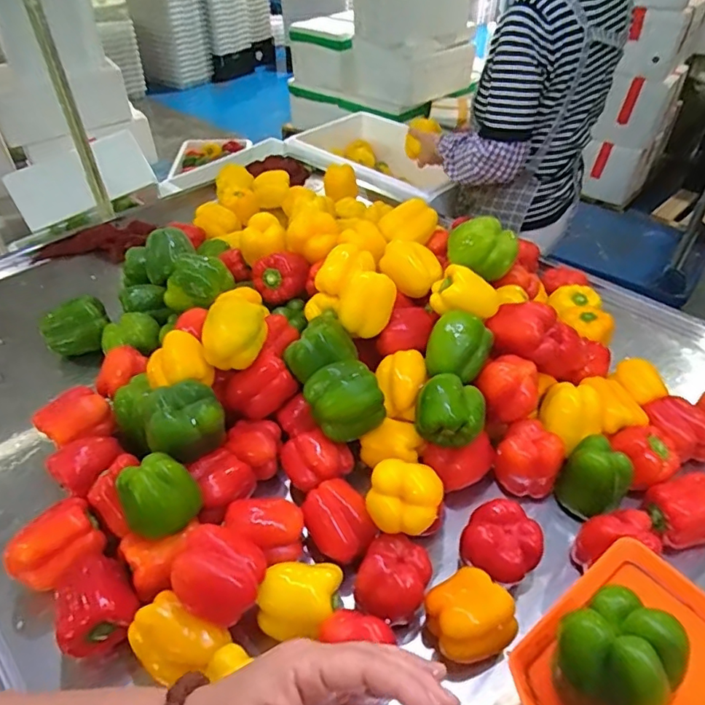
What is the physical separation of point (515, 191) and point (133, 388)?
0.92 meters

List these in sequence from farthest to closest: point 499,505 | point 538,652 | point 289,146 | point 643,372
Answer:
point 289,146 → point 643,372 → point 499,505 → point 538,652

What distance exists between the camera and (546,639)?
1.545 feet

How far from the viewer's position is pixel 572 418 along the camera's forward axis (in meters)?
0.72

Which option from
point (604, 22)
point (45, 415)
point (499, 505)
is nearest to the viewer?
point (499, 505)

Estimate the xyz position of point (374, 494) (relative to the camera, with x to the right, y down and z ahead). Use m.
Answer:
(0.024, 0.152, 0.582)

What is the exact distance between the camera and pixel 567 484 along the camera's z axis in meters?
0.69

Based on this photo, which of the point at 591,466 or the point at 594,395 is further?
the point at 594,395

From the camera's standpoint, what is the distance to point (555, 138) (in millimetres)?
1136

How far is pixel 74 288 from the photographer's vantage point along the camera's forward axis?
3.680 ft

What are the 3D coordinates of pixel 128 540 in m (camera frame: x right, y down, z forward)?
(-0.248, 0.208, 0.597)

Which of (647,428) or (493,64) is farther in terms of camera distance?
(493,64)

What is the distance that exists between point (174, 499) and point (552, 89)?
100.5 centimetres

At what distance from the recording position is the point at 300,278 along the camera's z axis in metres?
0.88

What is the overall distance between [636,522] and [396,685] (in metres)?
0.44

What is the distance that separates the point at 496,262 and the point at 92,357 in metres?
0.69

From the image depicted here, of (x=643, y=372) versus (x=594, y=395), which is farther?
(x=643, y=372)

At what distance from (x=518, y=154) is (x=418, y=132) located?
0.935ft

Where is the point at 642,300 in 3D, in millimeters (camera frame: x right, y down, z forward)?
(575, -104, 1081)

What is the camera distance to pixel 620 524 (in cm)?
61.1

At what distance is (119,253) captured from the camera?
1.23 metres

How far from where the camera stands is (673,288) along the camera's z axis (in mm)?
2260

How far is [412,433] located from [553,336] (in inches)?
9.16
